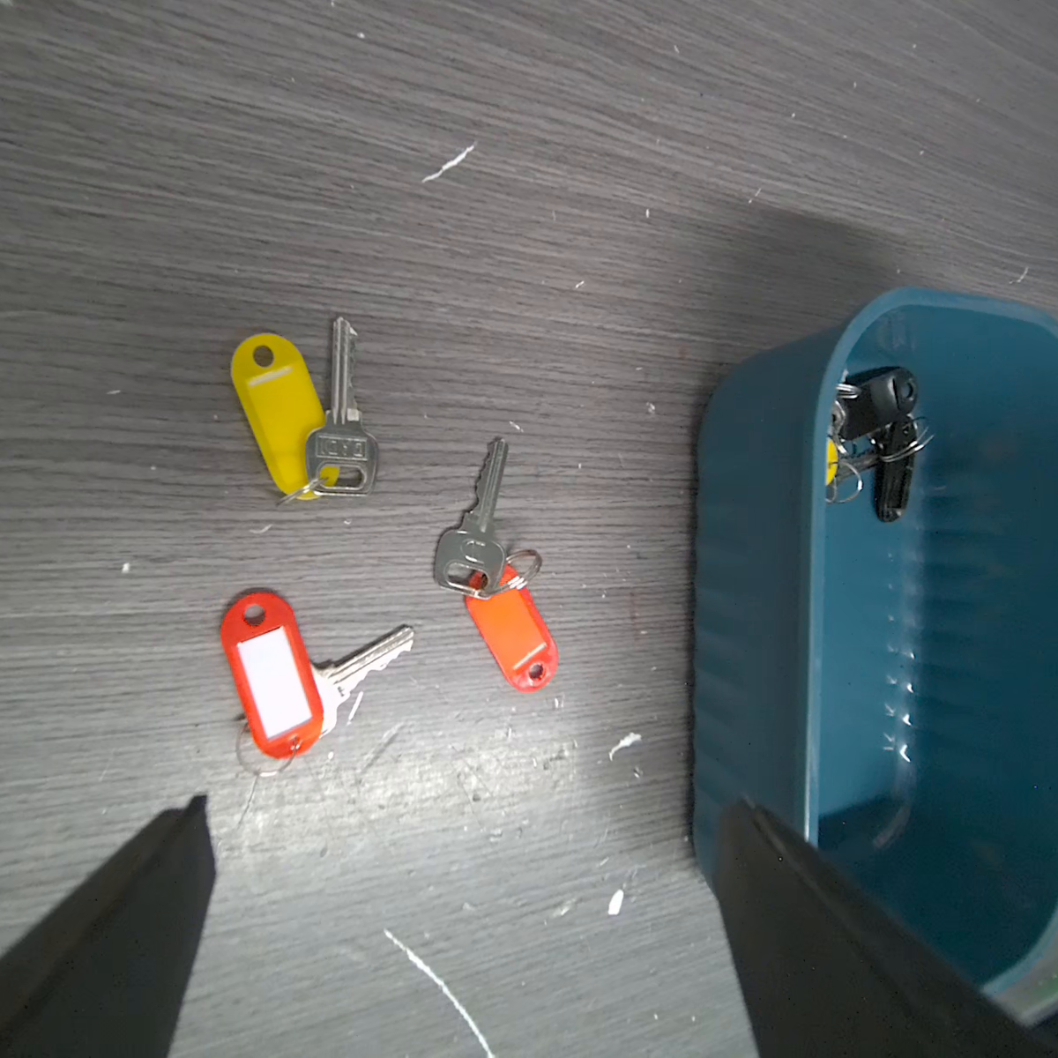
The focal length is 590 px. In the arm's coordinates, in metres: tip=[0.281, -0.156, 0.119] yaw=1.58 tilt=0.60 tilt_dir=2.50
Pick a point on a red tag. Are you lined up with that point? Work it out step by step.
Red tag: at (257, 629)
Spot straight below the gripper: (325, 679)
Offset right in the image ≈ -0.021 m
Offset up in the image ≈ 0.017 m
Image right, in the arm's axes = (cos(yaw), sin(yaw)) = (cos(1.58), sin(1.58)) = (-0.009, 1.000)
Image up, in the arm's axes = (-sin(yaw), cos(yaw)) = (-1.000, -0.009)
Move = offset right * image right + offset up * image up = -0.021 * (-0.009, 1.000) + 0.017 * (-1.000, -0.009) = (-0.017, -0.021) m
Target = tip + move = (0.281, -0.156) + (-0.017, -0.021) = (0.264, -0.177) m
Length of the move = sqrt((-0.017)^2 + (-0.021)^2) = 0.027 m
Lined up (within 0.02 m)? 0.027 >= 0.02, so no
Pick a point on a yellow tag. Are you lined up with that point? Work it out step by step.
Yellow tag: at (275, 387)
Spot straight below the gripper: (325, 679)
Offset right in the image ≈ -0.016 m
Offset up in the image ≈ 0.086 m
Image right, in the arm's axes = (cos(yaw), sin(yaw)) = (cos(1.58), sin(1.58)) = (-0.009, 1.000)
Image up, in the arm's axes = (-sin(yaw), cos(yaw)) = (-1.000, -0.009)
Move = offset right * image right + offset up * image up = -0.016 * (-0.009, 1.000) + 0.086 * (-1.000, -0.009) = (-0.086, -0.017) m
Target = tip + move = (0.281, -0.156) + (-0.086, -0.017) = (0.195, -0.173) m
Length of the move = sqrt((-0.086)^2 + (-0.017)^2) = 0.088 m
Lined up (within 0.02 m)? 0.088 >= 0.02, so no
